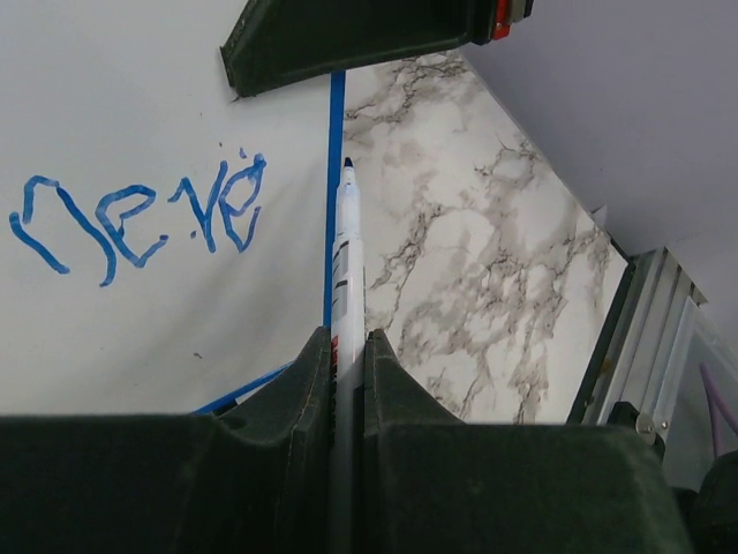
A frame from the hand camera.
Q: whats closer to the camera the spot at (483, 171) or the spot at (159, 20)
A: spot at (159, 20)
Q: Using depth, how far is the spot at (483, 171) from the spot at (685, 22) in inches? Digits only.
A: 7.9
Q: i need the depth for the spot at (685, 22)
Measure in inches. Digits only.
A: 14.7
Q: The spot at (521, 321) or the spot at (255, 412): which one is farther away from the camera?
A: spot at (521, 321)
